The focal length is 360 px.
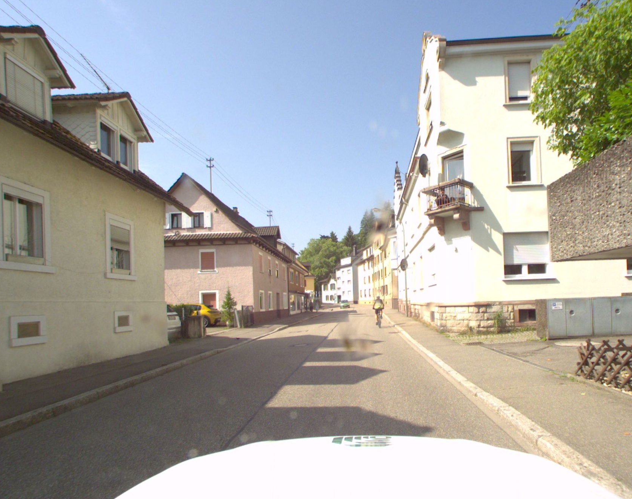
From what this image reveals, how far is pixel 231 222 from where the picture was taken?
25.0 meters

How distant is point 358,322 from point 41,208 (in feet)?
59.1

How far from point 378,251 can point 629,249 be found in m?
61.1

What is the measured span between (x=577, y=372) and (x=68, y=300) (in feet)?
36.4

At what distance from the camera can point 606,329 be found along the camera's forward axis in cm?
947

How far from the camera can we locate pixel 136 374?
8.46 m

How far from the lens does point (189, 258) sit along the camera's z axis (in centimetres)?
2464

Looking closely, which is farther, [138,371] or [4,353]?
[138,371]

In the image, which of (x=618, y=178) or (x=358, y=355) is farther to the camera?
(x=358, y=355)

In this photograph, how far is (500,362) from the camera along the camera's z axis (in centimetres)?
731

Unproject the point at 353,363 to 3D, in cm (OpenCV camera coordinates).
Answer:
(92, 268, 833)

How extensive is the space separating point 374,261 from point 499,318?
5718 cm

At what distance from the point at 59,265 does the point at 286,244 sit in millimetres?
29636

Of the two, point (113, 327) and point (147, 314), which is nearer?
point (113, 327)

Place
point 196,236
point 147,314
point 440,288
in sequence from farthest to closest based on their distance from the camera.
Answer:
point 196,236 > point 440,288 > point 147,314

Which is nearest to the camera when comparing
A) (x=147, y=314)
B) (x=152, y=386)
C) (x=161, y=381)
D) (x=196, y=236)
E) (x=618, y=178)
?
(x=618, y=178)

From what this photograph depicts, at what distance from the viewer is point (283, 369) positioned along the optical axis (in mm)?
7994

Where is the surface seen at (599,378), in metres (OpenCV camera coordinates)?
(4.42, 1.97, 5.02)

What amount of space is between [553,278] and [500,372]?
28.2 ft

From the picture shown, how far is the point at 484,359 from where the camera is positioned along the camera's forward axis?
7794 mm

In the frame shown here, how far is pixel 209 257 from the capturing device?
24836 millimetres

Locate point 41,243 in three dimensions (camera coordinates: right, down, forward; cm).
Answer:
(-609, -6, 908)

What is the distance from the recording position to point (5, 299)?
315 inches
